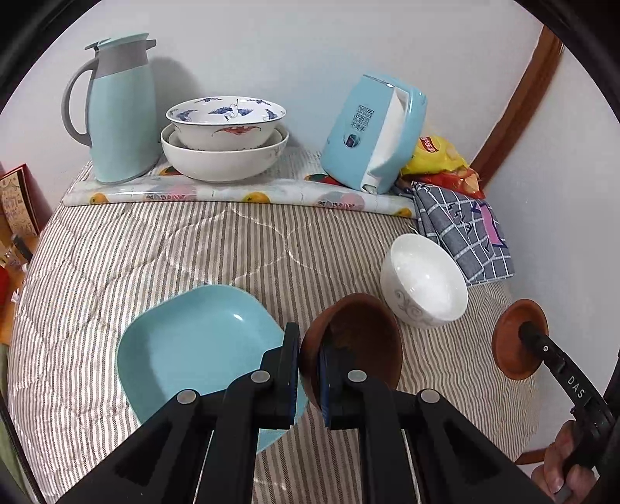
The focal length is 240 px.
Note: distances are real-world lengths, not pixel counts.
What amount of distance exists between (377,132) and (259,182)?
194mm

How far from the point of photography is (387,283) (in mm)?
248

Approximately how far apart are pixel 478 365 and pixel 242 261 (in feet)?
1.20

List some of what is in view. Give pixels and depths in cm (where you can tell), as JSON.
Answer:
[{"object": "teal square plate", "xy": [194, 349], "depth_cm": 18.7}, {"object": "terracotta bowl", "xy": [512, 349]}, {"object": "dark brown bowl", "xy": [360, 337], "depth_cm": 13.7}, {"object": "white bowl", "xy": [426, 279], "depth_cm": 29.4}, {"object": "teal thermos jug", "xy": [116, 113]}]

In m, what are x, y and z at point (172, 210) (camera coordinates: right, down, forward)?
(-0.180, -0.080, 0.278)

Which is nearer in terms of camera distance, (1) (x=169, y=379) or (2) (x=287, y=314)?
(1) (x=169, y=379)

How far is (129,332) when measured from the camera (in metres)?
0.15

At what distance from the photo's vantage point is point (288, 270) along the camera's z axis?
276 millimetres

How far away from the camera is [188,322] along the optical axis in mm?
193

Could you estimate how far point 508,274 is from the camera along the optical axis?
37.4 cm

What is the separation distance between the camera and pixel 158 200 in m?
0.27

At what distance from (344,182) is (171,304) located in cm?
32.7

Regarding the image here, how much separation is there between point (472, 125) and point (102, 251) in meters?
0.81

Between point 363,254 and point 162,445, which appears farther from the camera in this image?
point 363,254

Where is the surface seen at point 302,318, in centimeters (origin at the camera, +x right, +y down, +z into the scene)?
(-0.3, 5.1, 24.6)

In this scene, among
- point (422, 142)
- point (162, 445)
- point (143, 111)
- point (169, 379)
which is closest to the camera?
point (162, 445)

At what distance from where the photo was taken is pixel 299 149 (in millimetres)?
444

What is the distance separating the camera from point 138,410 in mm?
120
